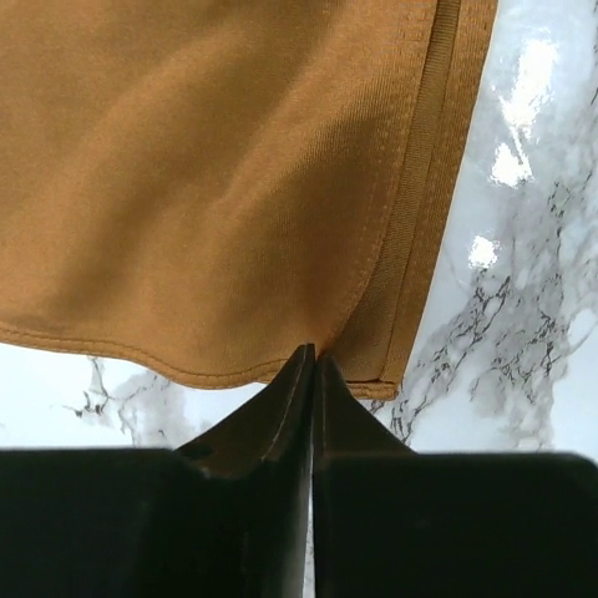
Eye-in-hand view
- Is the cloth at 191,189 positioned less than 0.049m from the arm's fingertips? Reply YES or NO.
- NO
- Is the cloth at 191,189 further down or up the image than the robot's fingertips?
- up
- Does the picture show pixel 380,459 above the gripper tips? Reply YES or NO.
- NO
